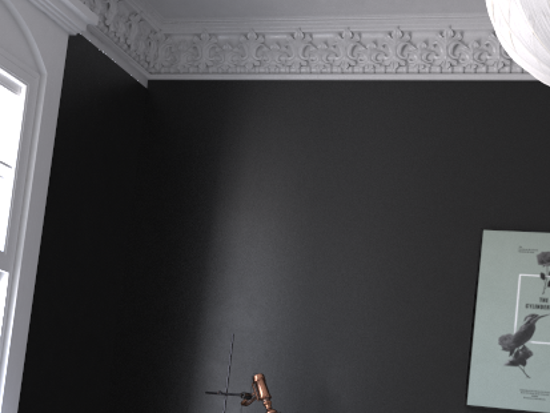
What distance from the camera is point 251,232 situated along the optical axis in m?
7.63

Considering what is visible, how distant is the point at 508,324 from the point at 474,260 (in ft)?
1.47

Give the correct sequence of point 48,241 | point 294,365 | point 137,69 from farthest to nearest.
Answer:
point 137,69 > point 294,365 > point 48,241

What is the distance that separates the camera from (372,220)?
7.41m

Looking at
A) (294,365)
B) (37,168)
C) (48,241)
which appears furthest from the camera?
(294,365)

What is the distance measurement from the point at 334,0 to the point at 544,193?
68.3 inches

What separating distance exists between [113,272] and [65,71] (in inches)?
55.9

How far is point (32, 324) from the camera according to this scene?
6691 millimetres

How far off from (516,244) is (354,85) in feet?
4.82

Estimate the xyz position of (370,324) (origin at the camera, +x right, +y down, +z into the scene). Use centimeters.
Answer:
(59, 73, 726)

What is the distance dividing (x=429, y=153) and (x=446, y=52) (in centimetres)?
63

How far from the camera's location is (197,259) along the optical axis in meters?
7.69

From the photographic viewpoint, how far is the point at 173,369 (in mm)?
7563

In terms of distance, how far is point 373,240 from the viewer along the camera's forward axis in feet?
24.2

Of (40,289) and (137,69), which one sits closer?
(40,289)

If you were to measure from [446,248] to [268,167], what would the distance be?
128cm

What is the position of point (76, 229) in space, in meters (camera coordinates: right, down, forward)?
(-1.21, 0.14, 7.17)

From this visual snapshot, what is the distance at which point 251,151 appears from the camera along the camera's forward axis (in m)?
7.76

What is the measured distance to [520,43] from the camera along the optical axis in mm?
3458

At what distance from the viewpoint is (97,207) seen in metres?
7.44

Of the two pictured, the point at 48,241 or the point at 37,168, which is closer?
the point at 37,168

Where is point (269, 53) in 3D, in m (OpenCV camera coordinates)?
(-0.04, -0.98, 7.81)

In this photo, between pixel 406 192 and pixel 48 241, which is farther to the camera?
pixel 406 192
